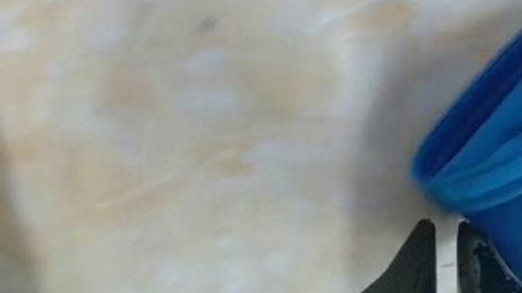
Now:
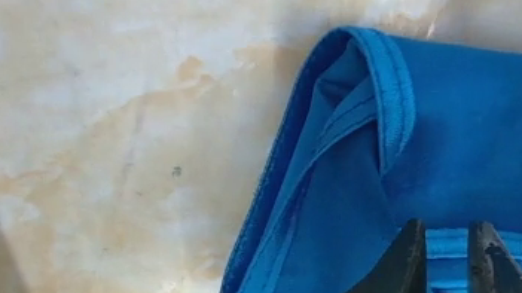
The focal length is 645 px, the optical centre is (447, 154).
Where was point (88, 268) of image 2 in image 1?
[79, 127]
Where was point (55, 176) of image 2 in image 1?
out of view
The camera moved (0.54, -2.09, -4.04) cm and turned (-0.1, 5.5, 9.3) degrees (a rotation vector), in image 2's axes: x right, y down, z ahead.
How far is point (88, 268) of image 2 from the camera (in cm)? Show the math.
Match in image 1: (79, 127)
Lens distortion: small
Corrected for the turn = (79, 127) rotated by (0.1, -5.5, -9.3) degrees = (-7, 193)
Shift in x = -7 − 88 = -95 px
Pixels from centre = -7 − 447 = -454 px
Depth = (focal length × move right − pixels from centre × move ahead) ÷ shift = (645 × 0.54 − (-454) × (-4.04)) ÷ (-95) = (348.3 − 1834.16) ÷ (-95) = -1485.86 ÷ (-95) = 15.6 cm
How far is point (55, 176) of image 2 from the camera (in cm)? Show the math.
Match in image 1: out of view, so can't triangulate
Depth by eye ≈ 14.9 cm
